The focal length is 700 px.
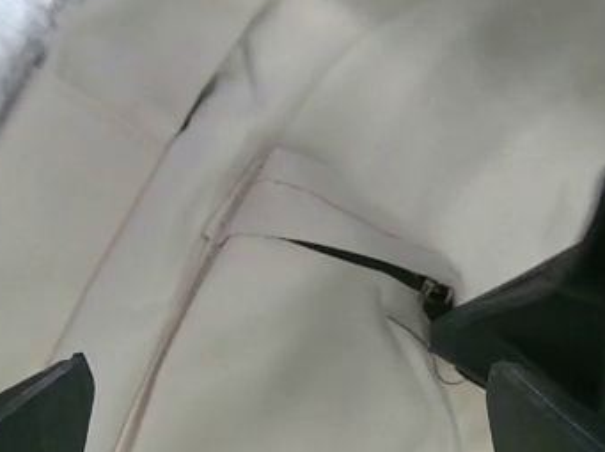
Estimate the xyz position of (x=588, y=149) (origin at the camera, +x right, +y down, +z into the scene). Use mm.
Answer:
(139, -37, 339)

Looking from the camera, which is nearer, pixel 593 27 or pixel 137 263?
pixel 137 263

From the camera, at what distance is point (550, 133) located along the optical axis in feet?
1.099

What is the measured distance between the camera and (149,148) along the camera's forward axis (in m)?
0.250

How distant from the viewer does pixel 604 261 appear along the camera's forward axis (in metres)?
0.169

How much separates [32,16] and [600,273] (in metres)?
0.210

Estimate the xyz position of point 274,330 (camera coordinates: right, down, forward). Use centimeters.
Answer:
(-1.1, 3.9, 25.9)

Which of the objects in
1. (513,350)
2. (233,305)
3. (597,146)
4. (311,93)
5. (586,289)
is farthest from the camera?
(597,146)

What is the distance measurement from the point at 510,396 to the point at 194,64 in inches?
7.02

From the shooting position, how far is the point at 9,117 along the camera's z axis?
24.6cm

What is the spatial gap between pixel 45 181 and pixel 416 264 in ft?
0.477

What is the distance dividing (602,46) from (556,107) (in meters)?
0.032

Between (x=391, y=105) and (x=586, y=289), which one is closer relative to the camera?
(x=586, y=289)

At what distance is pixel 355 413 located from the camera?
0.903 ft

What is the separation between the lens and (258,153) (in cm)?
27.0

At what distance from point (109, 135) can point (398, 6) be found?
13.1 centimetres

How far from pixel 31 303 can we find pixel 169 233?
0.171ft

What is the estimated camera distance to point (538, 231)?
1.115ft

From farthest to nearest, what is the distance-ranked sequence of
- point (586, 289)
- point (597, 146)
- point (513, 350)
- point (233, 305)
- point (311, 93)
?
1. point (597, 146)
2. point (311, 93)
3. point (233, 305)
4. point (513, 350)
5. point (586, 289)

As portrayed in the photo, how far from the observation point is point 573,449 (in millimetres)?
97

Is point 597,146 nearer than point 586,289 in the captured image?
No

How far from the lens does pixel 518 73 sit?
321 millimetres

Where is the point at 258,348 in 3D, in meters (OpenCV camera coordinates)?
(-0.016, 0.046, 0.256)
